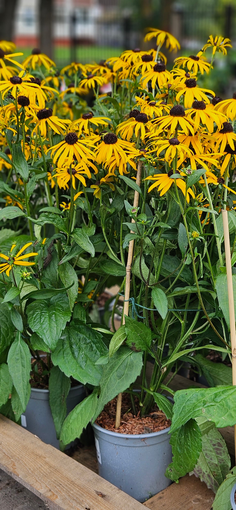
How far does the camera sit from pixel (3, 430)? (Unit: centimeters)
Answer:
Around 171.3 centimeters.
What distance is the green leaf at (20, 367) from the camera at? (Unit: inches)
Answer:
Close to 62.3 inches.
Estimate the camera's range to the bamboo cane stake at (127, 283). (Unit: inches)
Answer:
61.9 inches, roughly.
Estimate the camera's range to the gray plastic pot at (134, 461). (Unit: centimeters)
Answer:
161.2 centimeters.
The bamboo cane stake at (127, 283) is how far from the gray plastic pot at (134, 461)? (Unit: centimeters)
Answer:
Roughly 36.8 centimeters.
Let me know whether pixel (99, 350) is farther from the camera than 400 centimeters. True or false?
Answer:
false
